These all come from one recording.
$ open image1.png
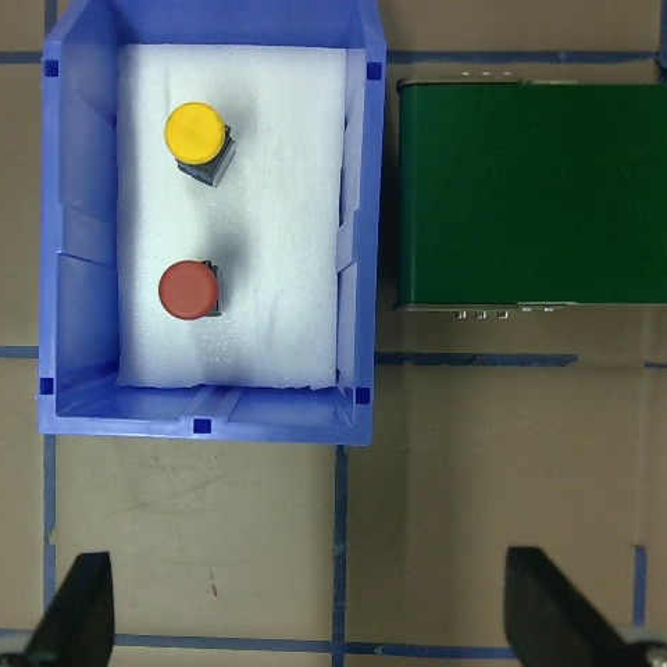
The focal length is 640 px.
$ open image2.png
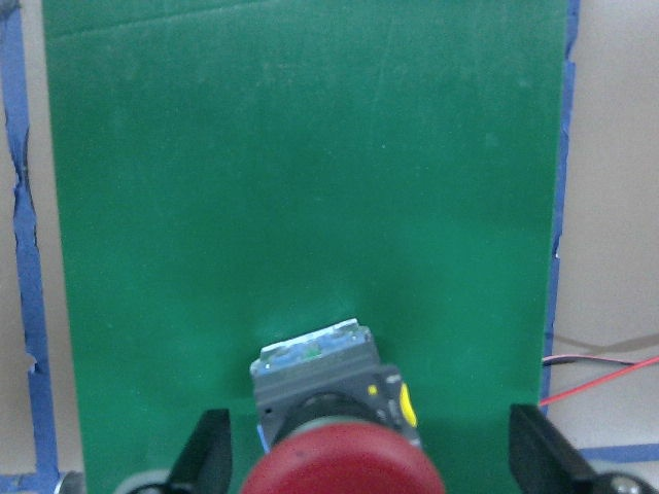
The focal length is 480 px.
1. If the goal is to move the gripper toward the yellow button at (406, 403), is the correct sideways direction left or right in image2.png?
right
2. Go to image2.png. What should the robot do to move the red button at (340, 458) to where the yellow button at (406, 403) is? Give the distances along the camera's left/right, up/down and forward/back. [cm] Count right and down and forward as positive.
(2.0, -0.4, 2.9)
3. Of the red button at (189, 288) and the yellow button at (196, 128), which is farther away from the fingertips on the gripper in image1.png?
yellow button
